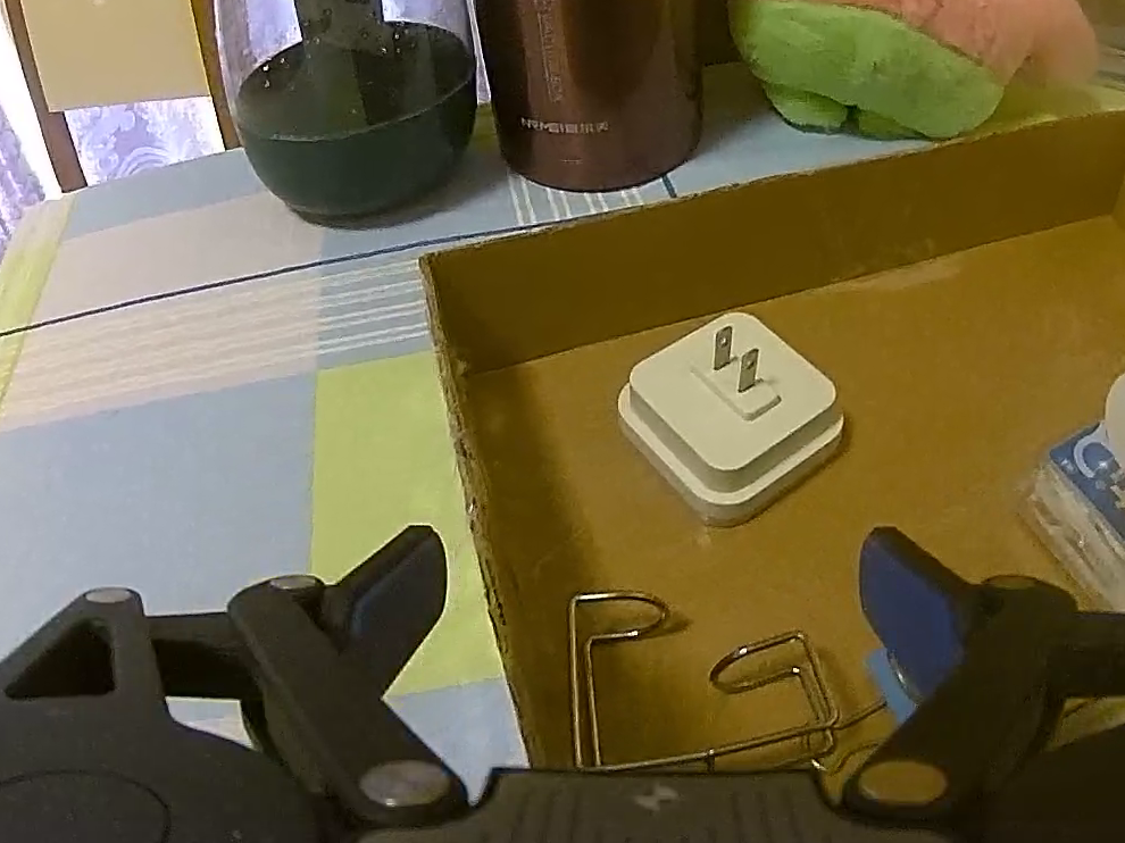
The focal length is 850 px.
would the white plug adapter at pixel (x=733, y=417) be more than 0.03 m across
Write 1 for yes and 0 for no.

1

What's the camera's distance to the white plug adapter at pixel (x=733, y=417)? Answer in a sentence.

It's 0.273 m away.

